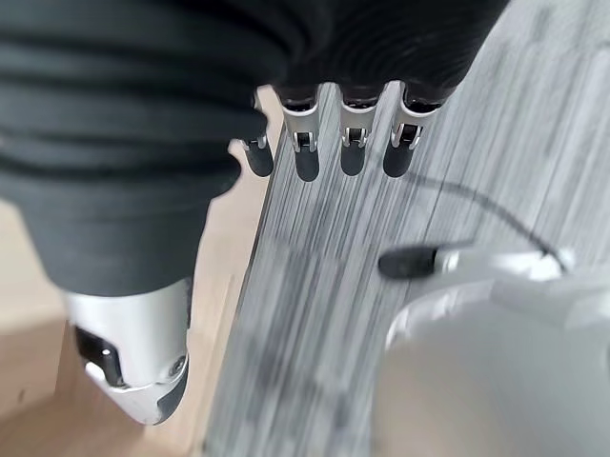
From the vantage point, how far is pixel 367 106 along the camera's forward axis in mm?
134

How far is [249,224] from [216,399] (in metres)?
0.41

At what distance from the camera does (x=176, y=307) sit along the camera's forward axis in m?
0.07

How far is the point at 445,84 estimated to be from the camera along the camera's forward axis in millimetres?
84

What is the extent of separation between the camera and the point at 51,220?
0.173 feet

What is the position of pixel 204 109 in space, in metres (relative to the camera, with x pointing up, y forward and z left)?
(0.023, 0.053, 0.015)

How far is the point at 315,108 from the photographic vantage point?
5.59 inches

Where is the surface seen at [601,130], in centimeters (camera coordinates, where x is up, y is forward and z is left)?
(18.6, 49.8, -52.4)

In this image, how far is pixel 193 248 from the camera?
2.76 inches

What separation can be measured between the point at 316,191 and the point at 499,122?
0.34m

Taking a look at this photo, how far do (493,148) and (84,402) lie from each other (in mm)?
948

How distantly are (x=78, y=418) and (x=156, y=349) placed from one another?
0.73 metres

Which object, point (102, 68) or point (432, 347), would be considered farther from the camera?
point (432, 347)

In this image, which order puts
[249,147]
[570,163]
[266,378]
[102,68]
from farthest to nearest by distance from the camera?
[266,378]
[570,163]
[249,147]
[102,68]

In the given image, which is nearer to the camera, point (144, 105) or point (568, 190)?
point (144, 105)

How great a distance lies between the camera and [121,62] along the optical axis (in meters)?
0.04

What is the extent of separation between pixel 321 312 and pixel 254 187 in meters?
0.29

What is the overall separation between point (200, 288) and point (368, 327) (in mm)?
348

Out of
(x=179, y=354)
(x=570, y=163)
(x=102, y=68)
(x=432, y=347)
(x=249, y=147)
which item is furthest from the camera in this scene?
(x=570, y=163)

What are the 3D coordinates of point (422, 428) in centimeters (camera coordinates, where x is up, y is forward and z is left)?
(-10.8, 17.4, -7.6)

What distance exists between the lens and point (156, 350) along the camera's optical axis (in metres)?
0.07

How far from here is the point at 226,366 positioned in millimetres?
679

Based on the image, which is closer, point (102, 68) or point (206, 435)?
point (102, 68)
